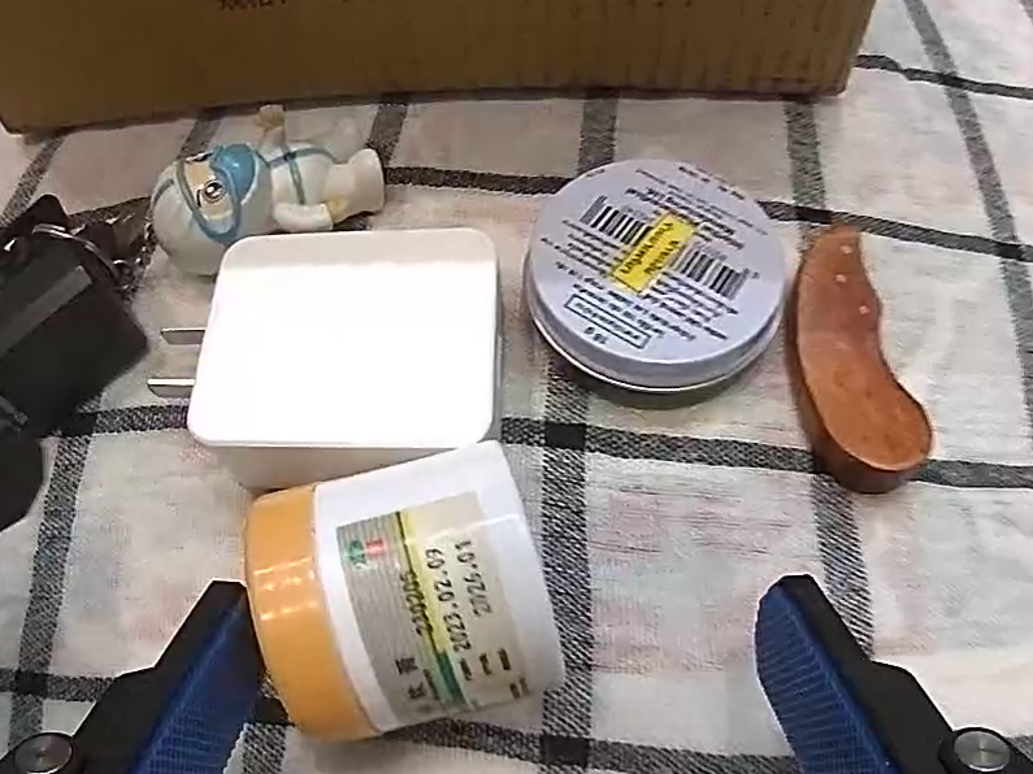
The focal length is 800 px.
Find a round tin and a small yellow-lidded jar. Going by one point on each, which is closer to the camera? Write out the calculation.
Round tin: at (651, 262), depth: about 14.6 cm
Small yellow-lidded jar: at (399, 590), depth: about 10.1 cm
Depths: 10.1 < 14.6
Closer to the camera: small yellow-lidded jar
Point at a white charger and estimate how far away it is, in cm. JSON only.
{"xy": [348, 349], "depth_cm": 13.6}
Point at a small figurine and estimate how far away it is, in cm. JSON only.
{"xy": [233, 191], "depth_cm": 15.5}
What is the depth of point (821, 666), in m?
0.083
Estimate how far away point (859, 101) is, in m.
0.187
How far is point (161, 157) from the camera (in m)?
0.191
